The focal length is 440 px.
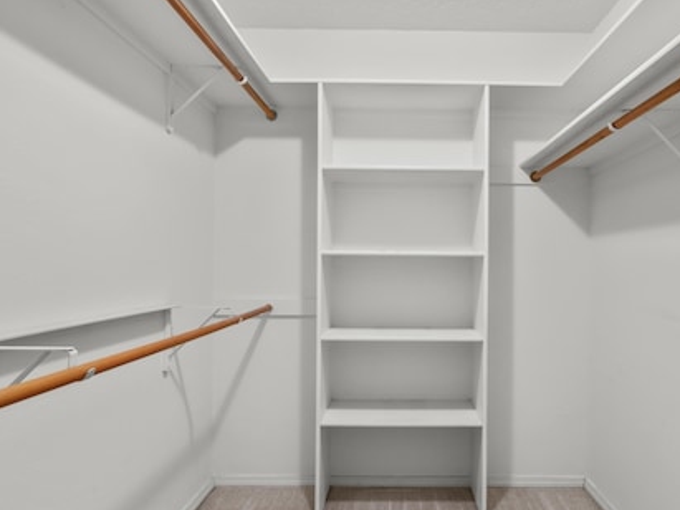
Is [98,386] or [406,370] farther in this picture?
[406,370]

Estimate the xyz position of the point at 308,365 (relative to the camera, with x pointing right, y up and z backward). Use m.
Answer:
(-0.15, -0.60, -2.42)

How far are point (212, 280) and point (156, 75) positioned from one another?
102 centimetres

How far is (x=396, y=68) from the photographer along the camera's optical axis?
2350 millimetres

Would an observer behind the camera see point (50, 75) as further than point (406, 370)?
No

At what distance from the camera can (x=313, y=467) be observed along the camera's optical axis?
238 centimetres

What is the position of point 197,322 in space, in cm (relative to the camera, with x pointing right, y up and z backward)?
(-67, -33, -227)

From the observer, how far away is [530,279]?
7.40 ft

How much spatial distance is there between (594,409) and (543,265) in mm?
814

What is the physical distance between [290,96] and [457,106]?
85 cm

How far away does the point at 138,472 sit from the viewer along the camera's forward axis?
1.76m

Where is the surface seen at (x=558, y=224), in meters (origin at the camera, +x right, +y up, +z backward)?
(1.20, 0.17, -2.24)

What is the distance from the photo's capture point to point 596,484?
6.67ft

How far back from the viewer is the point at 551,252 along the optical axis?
2240mm

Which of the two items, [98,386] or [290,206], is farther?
[290,206]

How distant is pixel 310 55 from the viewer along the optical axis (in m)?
2.43

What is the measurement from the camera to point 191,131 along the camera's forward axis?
2.24 m

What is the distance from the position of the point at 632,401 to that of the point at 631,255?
0.65 m

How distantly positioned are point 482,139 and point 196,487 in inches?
85.9

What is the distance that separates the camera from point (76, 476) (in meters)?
1.45

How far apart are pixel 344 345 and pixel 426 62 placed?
1.58 metres
